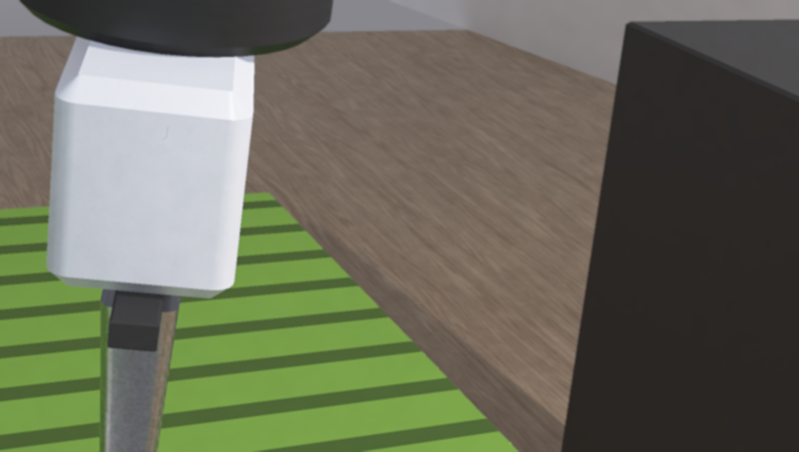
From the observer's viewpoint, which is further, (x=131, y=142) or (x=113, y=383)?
(x=113, y=383)

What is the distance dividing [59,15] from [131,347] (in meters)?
0.06

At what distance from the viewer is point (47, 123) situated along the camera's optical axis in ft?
11.96

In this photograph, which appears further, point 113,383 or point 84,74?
point 113,383

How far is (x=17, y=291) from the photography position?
38.18 inches

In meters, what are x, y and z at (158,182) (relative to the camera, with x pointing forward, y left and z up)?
(0.253, 0.043, 0.008)

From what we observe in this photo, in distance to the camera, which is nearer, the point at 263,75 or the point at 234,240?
the point at 234,240

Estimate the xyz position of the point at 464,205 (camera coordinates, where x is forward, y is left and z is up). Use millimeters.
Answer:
(3358, -155, 48)

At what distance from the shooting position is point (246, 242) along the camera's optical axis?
42.89 inches

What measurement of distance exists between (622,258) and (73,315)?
0.88 m

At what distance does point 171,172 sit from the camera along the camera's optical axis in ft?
0.83

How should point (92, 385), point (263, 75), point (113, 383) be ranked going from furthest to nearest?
point (263, 75) > point (92, 385) > point (113, 383)

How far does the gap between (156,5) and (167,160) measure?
0.03 meters

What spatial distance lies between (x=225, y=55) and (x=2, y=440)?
575 millimetres

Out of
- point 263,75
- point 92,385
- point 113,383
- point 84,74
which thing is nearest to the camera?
point 84,74

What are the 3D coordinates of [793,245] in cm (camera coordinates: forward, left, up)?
(139.8, -38.9, -1.9)

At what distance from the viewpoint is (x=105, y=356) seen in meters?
0.28

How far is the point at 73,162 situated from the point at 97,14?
29 mm

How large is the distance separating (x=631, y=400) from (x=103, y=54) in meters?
1.48

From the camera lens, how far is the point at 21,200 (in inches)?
123.26

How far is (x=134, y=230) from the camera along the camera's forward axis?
257 mm

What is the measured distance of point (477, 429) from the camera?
2.782 ft

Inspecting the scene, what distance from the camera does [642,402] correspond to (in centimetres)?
166.1
